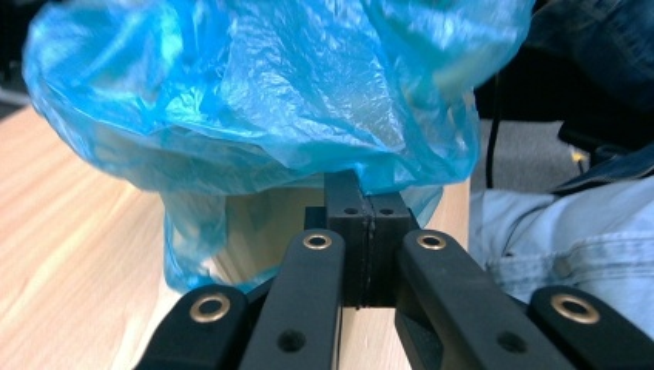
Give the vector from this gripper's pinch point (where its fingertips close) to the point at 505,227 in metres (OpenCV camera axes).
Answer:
(0.184, 0.044, 0.252)

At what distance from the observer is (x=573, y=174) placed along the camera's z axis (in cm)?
129.4

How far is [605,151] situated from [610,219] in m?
0.17

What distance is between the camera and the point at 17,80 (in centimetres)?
178.0

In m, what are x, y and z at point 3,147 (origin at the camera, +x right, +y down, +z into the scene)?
(-0.393, -0.046, 0.404)

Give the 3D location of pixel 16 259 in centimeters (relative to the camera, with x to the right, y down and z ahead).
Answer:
(-27.4, 6.6, 29.3)

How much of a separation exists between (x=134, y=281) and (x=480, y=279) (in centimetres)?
29.7

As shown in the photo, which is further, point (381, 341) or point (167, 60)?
point (381, 341)

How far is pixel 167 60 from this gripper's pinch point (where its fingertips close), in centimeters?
8.0

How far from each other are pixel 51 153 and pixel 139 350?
0.29 m

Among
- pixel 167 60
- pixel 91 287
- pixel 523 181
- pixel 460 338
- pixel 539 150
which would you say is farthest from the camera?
pixel 539 150

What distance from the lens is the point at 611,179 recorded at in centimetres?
32.6

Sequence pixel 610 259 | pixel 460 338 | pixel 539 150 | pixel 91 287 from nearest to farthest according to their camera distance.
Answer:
1. pixel 460 338
2. pixel 610 259
3. pixel 91 287
4. pixel 539 150

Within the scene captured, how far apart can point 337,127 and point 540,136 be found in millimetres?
1677

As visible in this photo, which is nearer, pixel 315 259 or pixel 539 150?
pixel 315 259

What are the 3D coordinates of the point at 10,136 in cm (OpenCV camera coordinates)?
(-40.1, -6.2, 42.1)

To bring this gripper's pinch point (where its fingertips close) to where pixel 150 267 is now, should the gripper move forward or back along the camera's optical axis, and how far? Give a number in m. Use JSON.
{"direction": "forward", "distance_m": 0.178}

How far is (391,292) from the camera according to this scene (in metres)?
0.09

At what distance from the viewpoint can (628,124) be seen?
1.380 feet

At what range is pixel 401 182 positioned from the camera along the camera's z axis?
0.11 meters

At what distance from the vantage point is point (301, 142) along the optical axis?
3.88 inches

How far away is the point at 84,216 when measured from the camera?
12.94 inches

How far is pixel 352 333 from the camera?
9.92 inches

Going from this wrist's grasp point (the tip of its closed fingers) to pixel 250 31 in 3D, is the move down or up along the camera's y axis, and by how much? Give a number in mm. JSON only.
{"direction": "up", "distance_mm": 53}

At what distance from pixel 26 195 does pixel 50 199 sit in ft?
0.09

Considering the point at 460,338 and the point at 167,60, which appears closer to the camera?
the point at 460,338

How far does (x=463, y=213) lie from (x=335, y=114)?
27.5 cm
